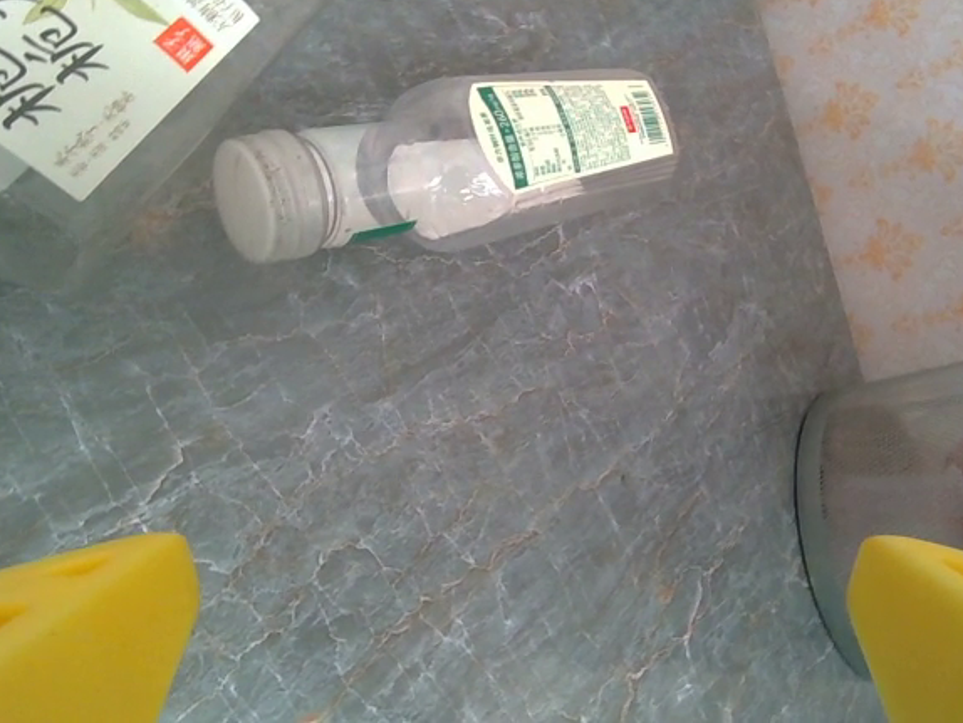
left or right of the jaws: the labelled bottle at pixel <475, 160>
That's left.
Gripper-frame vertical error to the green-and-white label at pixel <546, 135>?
Shift 2.6 centimeters up.
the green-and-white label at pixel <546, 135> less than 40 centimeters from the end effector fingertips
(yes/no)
Yes
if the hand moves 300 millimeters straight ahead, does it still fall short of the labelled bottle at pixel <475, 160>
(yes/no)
No
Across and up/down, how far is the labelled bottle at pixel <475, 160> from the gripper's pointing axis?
It's 1.7 centimeters left and 2.2 centimeters up in the gripper's frame.
